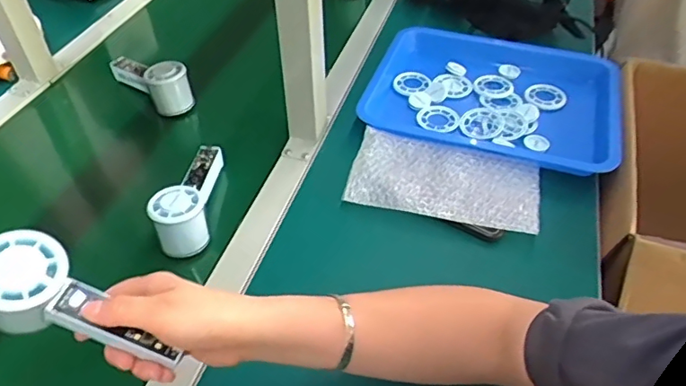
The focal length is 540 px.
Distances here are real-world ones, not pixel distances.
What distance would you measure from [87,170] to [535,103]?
2.488 feet

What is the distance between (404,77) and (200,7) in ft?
3.379

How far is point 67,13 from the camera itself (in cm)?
94.5

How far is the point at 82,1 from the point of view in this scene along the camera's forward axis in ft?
3.176

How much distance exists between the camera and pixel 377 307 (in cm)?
42.0

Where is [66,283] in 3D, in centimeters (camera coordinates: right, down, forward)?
(-19.6, 6.4, 38.1)

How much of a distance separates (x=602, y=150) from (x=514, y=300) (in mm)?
337

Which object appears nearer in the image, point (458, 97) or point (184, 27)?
point (458, 97)

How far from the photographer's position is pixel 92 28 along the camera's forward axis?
93.6 centimetres

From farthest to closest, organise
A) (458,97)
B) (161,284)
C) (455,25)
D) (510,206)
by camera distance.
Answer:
(455,25)
(458,97)
(510,206)
(161,284)

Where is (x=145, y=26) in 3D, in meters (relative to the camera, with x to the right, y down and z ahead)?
(-0.396, -0.334, 1.077)

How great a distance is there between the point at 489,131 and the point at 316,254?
0.292m

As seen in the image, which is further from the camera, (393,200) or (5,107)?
(5,107)

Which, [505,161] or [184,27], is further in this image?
[184,27]

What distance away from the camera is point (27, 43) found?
0.759 metres

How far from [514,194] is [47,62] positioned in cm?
69.7

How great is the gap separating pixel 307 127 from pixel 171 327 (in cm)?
37.4

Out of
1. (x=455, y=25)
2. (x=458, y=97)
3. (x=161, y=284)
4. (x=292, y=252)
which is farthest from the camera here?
(x=455, y=25)

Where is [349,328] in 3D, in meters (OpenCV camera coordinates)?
(0.005, 0.105, 0.413)

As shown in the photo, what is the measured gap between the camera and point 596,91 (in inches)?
31.80

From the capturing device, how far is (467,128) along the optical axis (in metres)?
0.745

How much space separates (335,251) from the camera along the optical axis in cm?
70.8

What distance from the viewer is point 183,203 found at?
1.862 feet
